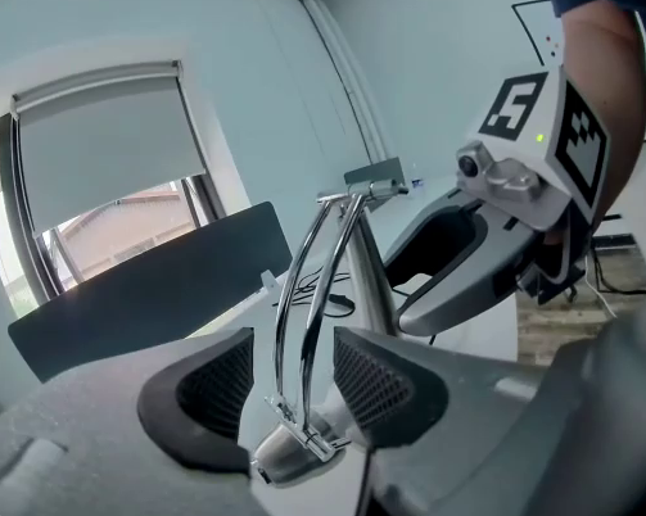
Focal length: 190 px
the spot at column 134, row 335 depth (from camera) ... 31.3 centimeters
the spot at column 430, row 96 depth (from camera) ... 105.7 centimeters
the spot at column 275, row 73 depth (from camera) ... 67.3 centimeters
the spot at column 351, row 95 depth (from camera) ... 112.1 centimeters
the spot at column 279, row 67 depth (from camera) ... 68.7 centimeters
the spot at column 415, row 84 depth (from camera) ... 105.1 centimeters
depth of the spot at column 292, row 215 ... 74.3 centimeters
